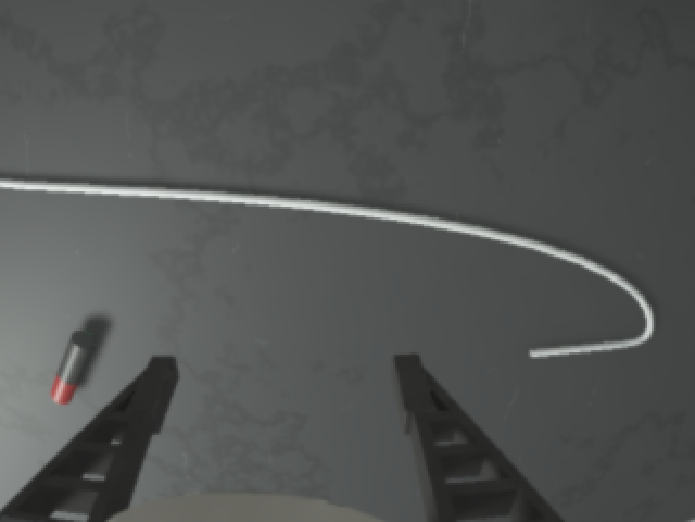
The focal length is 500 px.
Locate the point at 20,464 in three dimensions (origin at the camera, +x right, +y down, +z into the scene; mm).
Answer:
(-244, 146, 293)

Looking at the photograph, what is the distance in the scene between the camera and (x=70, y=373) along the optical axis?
241 mm

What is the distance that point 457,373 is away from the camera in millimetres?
267

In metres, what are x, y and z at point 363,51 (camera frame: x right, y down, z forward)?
(0.007, -0.087, 0.196)

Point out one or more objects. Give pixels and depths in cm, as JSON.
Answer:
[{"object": "battery", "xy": [72, 366], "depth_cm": 23.9}]

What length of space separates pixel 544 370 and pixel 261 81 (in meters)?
0.216

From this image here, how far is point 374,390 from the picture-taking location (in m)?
0.270

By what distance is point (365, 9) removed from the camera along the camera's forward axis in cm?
18.8

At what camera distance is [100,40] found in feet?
0.609

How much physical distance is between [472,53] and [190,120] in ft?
0.406

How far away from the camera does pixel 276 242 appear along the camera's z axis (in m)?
0.231

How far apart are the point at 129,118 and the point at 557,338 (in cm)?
24.5

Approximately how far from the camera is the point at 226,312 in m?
0.245

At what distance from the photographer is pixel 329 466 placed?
29.6 cm

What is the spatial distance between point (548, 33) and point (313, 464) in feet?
0.893
